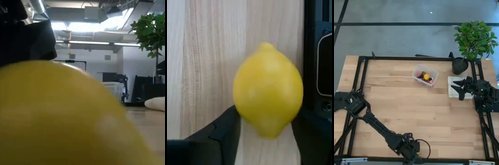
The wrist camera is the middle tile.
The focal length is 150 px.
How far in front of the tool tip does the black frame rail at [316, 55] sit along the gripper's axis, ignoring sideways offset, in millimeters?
Looking down the gripper's axis, the fingertips are behind the black frame rail at [316, 55] by 17 millimeters.
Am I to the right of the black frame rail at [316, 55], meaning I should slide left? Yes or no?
No.
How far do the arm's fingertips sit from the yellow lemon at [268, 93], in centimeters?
The gap from the gripper tips to the yellow lemon at [268, 93] is around 2.9 centimeters.
